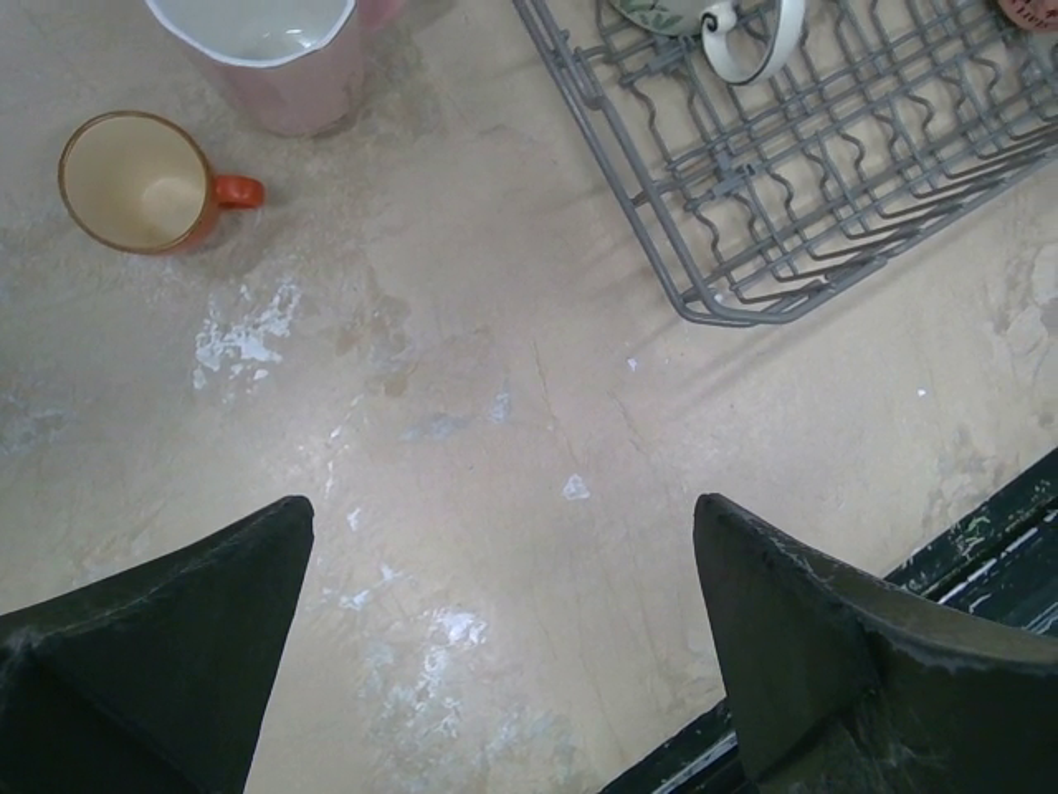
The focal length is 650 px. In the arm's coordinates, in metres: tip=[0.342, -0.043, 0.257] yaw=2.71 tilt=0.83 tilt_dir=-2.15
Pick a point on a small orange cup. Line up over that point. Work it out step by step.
Small orange cup: pixel (141, 184)
Going straight down, the gripper lands at: (454, 439)
Error right in the picture ≈ -0.169 m
Error up in the picture ≈ 0.138 m
Picture right, in the arm's axes = (cos(yaw), sin(yaw)) = (cos(2.71), sin(2.71)) = (-0.908, 0.418)
Picture up, in the arm's axes = (-sin(yaw), cos(yaw)) = (-0.418, -0.908)
Move = error right × picture right + error up × picture up = -0.169 × (-0.908, 0.418) + 0.138 × (-0.418, -0.908) = (0.096, -0.196) m
New position = tip + move = (0.342, -0.043) + (0.096, -0.196) = (0.438, -0.239) m
Distance to move = √(0.096² + (-0.196)²) = 0.218 m
Lined up to begin with (within 0.02 m)? 0.218 ≥ 0.02, so no
